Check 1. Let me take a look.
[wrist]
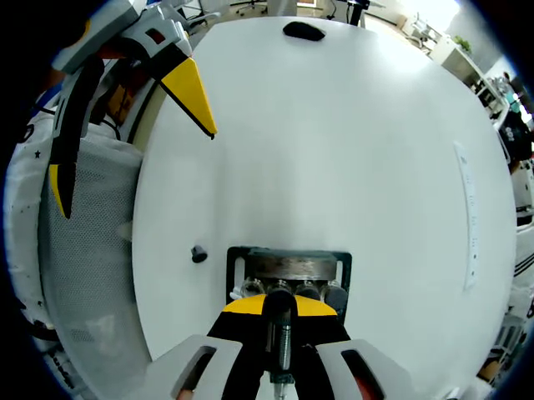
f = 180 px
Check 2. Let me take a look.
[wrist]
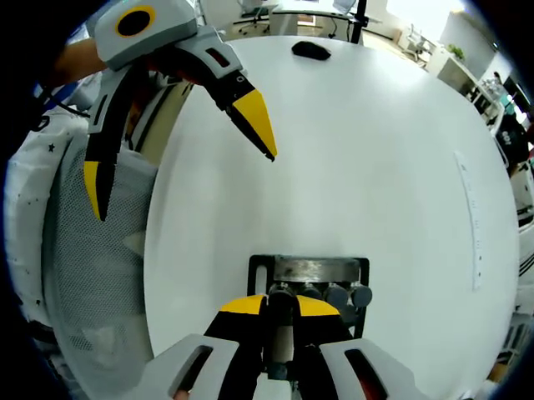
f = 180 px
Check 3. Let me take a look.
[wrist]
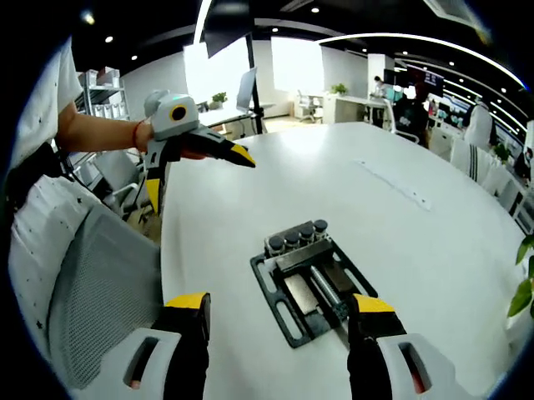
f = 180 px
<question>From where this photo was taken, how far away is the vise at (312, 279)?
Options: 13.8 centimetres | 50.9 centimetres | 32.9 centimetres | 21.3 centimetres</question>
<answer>21.3 centimetres</answer>
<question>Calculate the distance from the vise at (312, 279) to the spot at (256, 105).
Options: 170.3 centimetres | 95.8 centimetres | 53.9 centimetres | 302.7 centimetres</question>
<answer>95.8 centimetres</answer>
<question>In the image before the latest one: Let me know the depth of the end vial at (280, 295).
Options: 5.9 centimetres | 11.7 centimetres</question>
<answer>11.7 centimetres</answer>
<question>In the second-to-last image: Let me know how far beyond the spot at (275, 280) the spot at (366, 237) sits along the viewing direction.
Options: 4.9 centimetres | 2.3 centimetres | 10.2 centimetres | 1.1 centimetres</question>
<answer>4.9 centimetres</answer>
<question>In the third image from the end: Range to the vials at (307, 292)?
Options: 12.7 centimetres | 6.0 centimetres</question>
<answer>12.7 centimetres</answer>
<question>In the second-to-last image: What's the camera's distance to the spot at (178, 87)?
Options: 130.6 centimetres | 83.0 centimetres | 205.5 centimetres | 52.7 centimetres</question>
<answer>130.6 centimetres</answer>
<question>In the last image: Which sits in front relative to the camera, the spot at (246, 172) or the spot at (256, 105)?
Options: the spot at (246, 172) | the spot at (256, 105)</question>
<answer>the spot at (246, 172)</answer>
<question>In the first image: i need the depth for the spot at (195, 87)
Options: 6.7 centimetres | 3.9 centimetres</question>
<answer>6.7 centimetres</answer>
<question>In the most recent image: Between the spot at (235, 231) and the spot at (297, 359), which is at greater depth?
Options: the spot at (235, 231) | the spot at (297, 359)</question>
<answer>the spot at (235, 231)</answer>
